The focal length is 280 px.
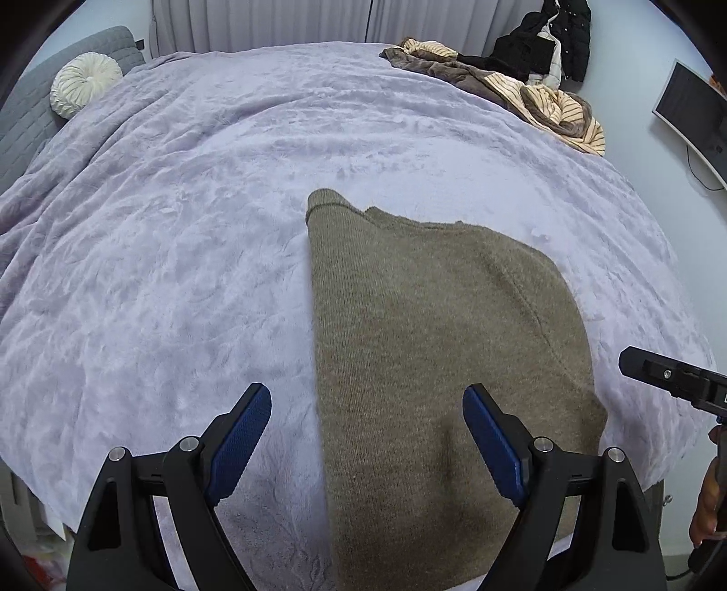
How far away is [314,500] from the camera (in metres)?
0.144

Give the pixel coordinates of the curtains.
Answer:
(282, 22)

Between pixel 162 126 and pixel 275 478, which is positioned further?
pixel 162 126

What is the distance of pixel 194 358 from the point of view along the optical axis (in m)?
0.185

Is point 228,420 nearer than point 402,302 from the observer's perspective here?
Yes

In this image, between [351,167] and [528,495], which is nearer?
[528,495]

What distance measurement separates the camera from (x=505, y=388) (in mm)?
155

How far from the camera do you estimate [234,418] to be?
0.084 m

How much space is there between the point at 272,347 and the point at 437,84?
0.729 m

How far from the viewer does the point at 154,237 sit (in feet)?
0.808

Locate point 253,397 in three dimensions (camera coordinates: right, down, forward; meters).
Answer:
(-0.044, 0.035, 0.101)

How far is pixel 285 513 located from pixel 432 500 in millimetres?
93

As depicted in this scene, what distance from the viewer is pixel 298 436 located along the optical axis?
0.165 metres

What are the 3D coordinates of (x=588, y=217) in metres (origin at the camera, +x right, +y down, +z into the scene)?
(0.389, -0.161, 0.353)

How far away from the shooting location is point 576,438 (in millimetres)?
140

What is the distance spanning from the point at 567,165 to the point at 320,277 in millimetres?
588

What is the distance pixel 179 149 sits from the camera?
0.349m

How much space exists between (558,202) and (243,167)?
485mm
